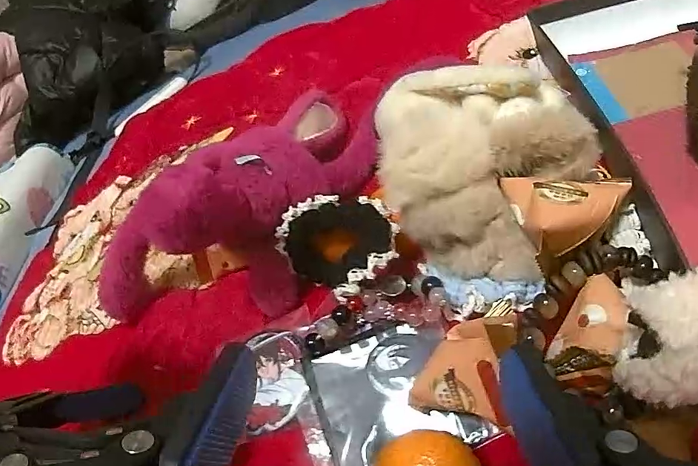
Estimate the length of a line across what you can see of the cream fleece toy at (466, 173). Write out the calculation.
Physical span ≈ 9.2 cm
Edges: (377, 173), (589, 173)
Span in pixels = 589 − 377 = 212 px
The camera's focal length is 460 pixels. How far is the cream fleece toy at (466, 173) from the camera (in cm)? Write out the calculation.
Depth = focal length × physical span ÷ span in pixels = 460 × 9.2 ÷ 212 = 20.0 cm
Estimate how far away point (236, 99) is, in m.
0.548
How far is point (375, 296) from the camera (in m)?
0.214
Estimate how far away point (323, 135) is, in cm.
33.7
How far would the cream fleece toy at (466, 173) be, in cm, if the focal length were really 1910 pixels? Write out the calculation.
Depth = focal length × physical span ÷ span in pixels = 1910 × 9.2 ÷ 212 = 82.9 cm
